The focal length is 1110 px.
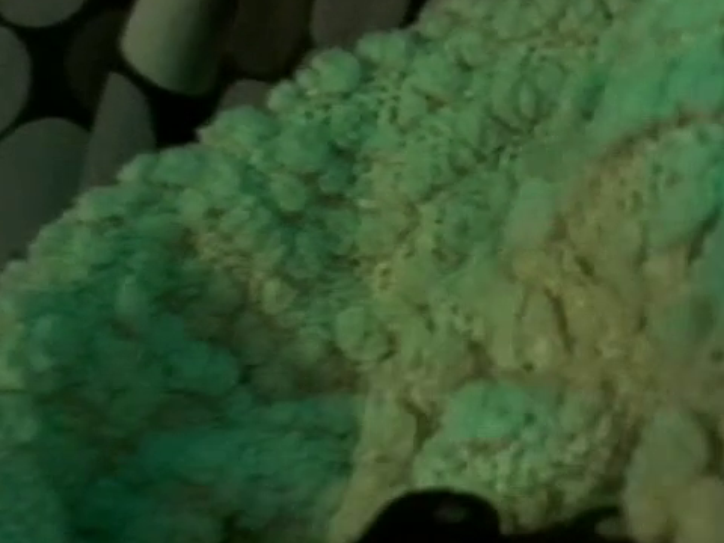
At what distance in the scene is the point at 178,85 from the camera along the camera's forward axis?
0.36 meters

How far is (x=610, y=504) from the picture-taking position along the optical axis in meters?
0.13

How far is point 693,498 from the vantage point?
109 mm

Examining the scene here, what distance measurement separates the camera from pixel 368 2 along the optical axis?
332mm

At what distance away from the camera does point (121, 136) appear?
0.36 meters

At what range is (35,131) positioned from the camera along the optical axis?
0.38 m

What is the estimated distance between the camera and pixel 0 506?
17.8cm
